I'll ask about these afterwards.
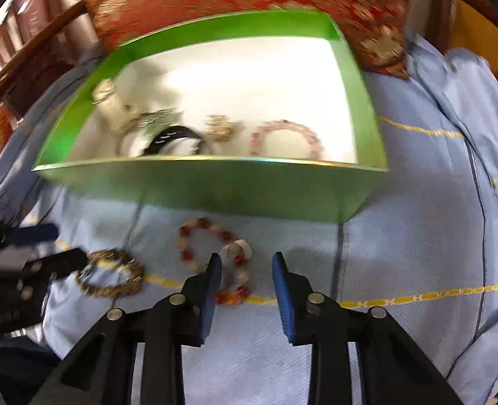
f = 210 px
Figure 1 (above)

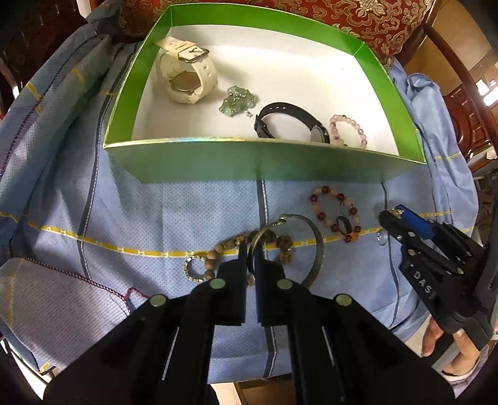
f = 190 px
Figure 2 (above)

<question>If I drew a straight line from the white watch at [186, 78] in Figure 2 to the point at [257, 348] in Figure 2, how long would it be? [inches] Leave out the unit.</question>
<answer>10.3</answer>
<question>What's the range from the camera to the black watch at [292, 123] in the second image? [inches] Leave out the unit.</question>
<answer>7.4</answer>
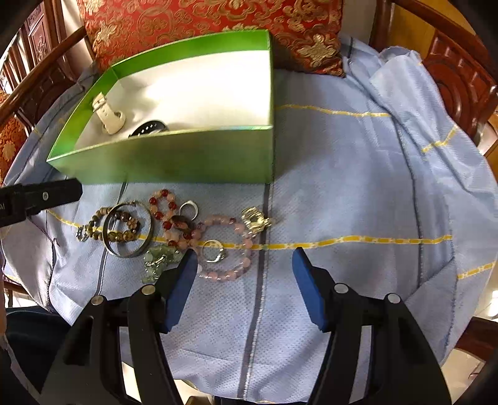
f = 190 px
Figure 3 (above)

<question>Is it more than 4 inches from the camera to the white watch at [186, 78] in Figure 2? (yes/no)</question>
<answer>Yes</answer>
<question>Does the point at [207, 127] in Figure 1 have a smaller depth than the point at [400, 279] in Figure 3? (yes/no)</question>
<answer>No</answer>
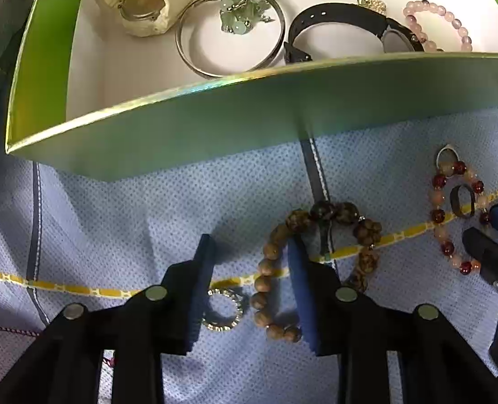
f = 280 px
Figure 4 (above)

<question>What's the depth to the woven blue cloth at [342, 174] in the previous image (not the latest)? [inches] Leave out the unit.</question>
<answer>6.5</answer>
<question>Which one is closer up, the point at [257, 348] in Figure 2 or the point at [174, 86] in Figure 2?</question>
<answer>point at [257, 348] in Figure 2</answer>
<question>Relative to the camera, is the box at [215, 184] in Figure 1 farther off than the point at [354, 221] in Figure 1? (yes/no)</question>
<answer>No</answer>
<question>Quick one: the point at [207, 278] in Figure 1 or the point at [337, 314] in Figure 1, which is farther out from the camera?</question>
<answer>point at [207, 278] in Figure 1</answer>
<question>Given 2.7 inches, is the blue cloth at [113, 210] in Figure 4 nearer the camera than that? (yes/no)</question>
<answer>No</answer>
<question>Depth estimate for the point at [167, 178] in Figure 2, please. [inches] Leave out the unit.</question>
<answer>5.6</answer>
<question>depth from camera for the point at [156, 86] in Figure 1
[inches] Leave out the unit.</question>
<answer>9.3</answer>
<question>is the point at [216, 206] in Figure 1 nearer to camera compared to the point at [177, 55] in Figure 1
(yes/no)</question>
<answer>Yes</answer>
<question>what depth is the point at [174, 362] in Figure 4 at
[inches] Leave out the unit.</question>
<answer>4.7</answer>
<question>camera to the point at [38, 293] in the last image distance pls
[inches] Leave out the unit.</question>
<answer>4.6</answer>
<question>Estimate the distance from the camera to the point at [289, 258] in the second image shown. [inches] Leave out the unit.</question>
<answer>6.2</answer>
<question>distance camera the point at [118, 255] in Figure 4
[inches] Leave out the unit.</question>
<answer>5.0</answer>
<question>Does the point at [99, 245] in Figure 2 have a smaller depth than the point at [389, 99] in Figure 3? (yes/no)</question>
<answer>Yes</answer>
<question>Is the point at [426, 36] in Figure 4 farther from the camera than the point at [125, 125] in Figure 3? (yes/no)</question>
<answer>No</answer>
